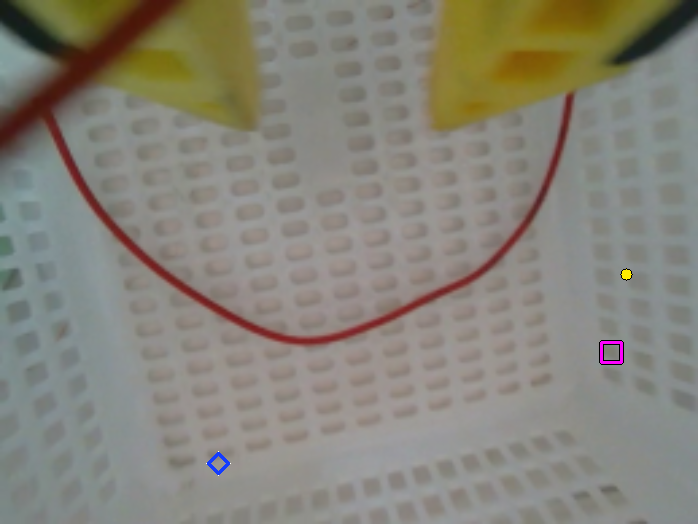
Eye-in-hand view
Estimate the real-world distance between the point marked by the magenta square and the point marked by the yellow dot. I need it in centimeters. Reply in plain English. The distance separating the point marked by the magenta square and the point marked by the yellow dot is roughly 3.3 centimetres.
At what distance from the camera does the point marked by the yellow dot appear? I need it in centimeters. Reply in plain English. The z-distance from the camera to the point marked by the yellow dot is 16.0 centimetres.
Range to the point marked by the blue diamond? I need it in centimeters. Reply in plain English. Seen from the camera, the point marked by the blue diamond lies at a depth of 17.5 centimetres.
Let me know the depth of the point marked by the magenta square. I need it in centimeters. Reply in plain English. The estimated depth of the point marked by the magenta square from the camera is 17.1 centimetres.
